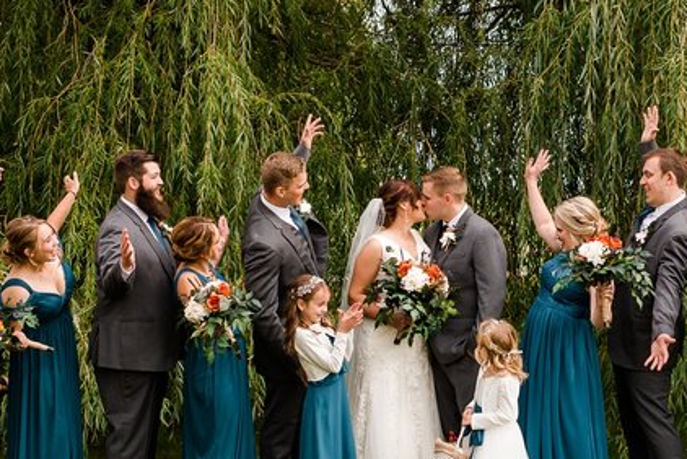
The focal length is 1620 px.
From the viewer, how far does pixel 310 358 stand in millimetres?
7370

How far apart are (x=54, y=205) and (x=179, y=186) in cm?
75

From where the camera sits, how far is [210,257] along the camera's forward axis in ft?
24.7

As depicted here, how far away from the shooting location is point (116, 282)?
7.40m

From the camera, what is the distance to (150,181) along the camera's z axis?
7.55 meters

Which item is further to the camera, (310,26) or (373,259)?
(310,26)

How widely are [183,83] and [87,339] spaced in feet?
4.64

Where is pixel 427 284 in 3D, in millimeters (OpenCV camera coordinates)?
(380, 246, 7349)

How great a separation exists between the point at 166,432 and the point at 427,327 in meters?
4.14

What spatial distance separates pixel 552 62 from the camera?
8.61 m

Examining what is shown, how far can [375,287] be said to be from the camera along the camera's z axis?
7.49 m

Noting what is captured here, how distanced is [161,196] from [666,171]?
8.11 ft

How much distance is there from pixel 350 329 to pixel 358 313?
8cm

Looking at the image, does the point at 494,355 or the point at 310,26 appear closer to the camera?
the point at 494,355

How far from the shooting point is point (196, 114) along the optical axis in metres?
8.39

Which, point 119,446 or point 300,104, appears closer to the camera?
point 119,446

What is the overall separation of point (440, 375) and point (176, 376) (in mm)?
1721

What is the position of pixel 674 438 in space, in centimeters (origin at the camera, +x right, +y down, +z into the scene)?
(159, 100, 775)

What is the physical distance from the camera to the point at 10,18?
888 cm

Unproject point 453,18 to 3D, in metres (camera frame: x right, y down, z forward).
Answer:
(0.65, -1.24, 9.50)

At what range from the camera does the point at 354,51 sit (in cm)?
938
